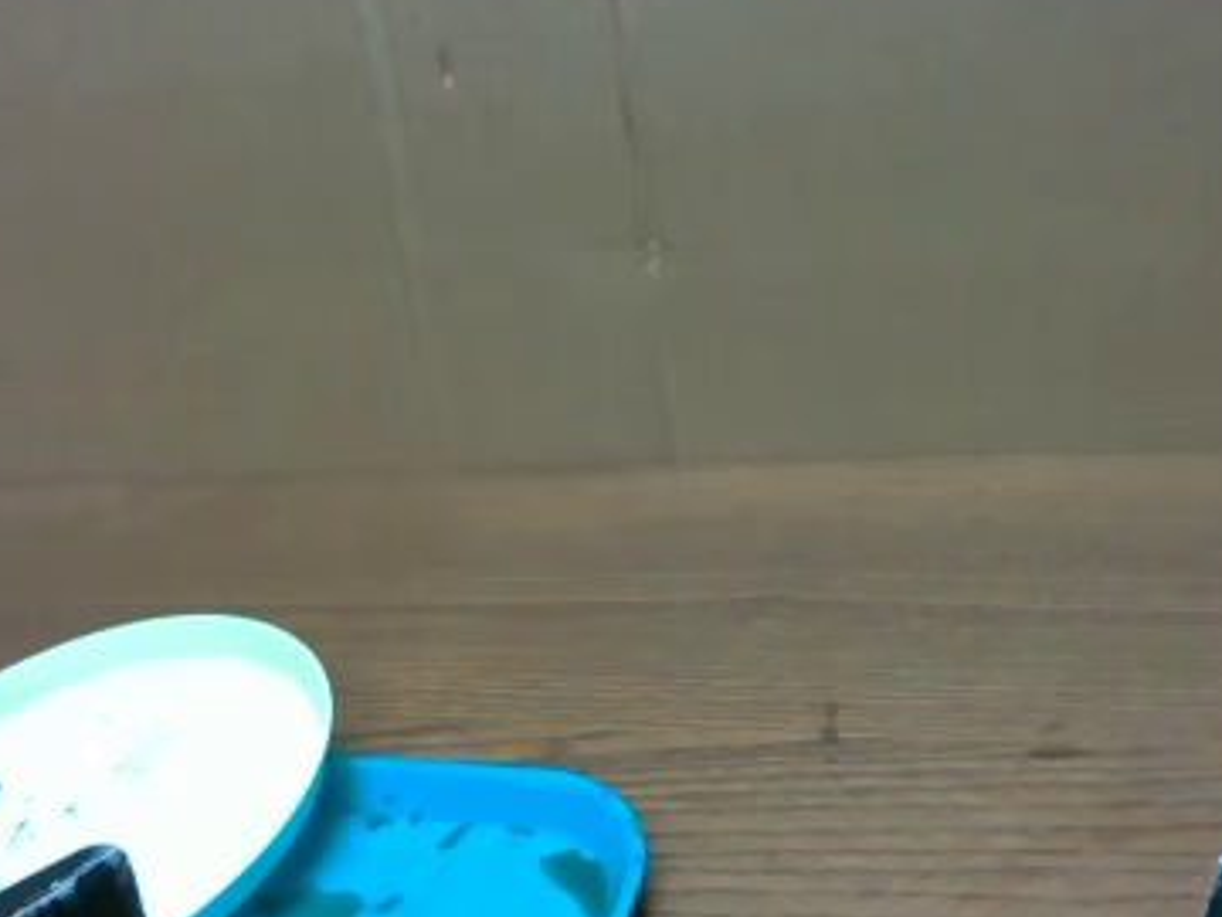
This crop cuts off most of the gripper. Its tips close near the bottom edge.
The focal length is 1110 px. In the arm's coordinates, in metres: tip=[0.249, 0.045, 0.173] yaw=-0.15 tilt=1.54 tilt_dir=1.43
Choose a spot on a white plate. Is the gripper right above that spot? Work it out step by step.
White plate: pixel (137, 745)
Spot straight below the gripper: below the image
Error right in the image ≈ -0.229 m
Error up in the image ≈ 0.266 m
Image right, in the arm's axes = (cos(yaw), sin(yaw)) = (cos(-0.15), sin(-0.15)) = (0.989, -0.149)
Image up, in the arm's axes = (-sin(yaw), cos(yaw)) = (0.149, 0.989)
Move = error right * image right + error up * image up = -0.229 * (0.989, -0.149) + 0.266 * (0.149, 0.989) = (-0.187, 0.297) m
Target = tip + move = (0.249, 0.045) + (-0.187, 0.297) = (0.062, 0.342) m
Length of the move = sqrt((-0.187)^2 + 0.297^2) = 0.351 m
Lined up (within 0.02 m)? 0.351 >= 0.02, so no
